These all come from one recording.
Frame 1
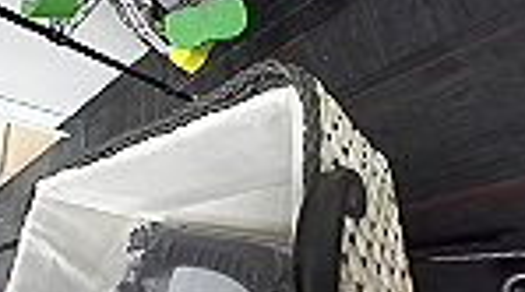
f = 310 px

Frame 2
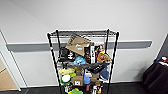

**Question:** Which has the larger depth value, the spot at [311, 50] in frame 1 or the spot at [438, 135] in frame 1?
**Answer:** The spot at [311, 50] in frame 1.

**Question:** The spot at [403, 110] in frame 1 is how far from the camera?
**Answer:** About 80.6 cm.

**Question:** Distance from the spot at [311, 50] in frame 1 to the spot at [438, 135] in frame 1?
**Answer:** About 46.7 cm.

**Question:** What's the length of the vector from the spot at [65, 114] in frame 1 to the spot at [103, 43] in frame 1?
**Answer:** About 65.7 cm.

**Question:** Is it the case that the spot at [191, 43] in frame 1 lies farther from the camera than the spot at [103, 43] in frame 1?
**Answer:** No.

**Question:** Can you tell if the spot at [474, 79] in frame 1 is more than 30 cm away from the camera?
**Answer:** Yes.

